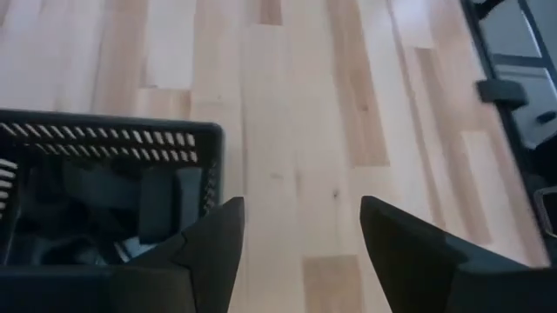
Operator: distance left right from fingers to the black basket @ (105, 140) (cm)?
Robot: Left by 12.7cm.
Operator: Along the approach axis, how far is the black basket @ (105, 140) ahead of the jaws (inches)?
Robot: 3.3in.
